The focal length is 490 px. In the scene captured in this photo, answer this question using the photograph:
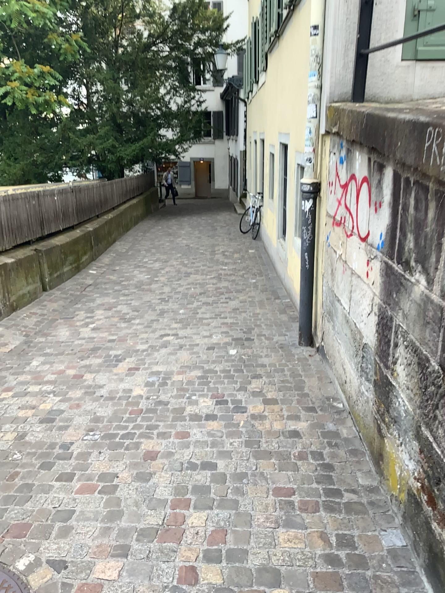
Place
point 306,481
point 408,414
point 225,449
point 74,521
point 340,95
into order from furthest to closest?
1. point 340,95
2. point 225,449
3. point 306,481
4. point 74,521
5. point 408,414

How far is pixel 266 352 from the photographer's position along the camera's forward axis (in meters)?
4.10

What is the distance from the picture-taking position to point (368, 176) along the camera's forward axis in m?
2.54

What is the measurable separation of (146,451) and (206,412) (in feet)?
1.80

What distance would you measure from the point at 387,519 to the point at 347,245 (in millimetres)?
1650

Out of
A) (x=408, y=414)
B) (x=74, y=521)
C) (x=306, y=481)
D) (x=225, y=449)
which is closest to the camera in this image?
(x=408, y=414)

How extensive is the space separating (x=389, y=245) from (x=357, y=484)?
115 centimetres

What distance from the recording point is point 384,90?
3.42m

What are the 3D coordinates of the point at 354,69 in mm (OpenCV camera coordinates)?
(916, -1519, 3400)

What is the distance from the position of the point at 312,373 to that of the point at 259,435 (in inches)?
38.2

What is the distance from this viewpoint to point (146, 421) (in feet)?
10.0

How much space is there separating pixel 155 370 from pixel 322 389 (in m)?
1.29

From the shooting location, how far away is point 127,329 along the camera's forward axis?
4844 mm

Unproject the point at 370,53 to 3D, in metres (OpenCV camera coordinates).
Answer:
(1.02, -1.62, 3.38)

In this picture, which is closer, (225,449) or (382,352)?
(382,352)

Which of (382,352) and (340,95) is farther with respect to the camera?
(340,95)

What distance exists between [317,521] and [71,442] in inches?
57.4

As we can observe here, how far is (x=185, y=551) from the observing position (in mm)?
1976

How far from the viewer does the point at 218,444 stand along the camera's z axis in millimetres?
2762

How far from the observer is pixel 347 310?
10.3ft

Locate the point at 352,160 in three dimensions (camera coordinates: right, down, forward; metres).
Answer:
(0.80, -0.80, 3.03)

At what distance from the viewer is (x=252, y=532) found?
6.80ft
